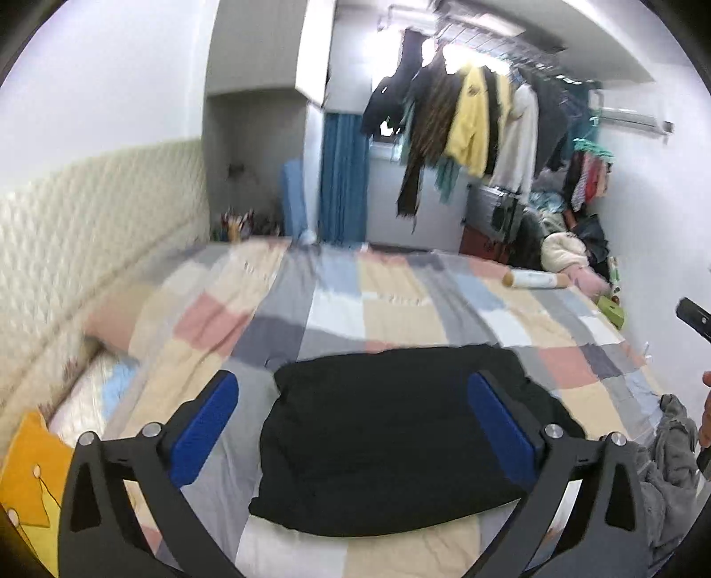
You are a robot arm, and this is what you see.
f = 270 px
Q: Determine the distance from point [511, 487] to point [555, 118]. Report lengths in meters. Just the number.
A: 1.955
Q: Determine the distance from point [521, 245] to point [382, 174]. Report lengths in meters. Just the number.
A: 1.358
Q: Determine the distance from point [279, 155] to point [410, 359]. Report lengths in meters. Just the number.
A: 1.435
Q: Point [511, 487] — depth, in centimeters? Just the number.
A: 28.3
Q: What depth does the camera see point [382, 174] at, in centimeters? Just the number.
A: 227.0
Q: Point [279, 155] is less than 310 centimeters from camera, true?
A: yep
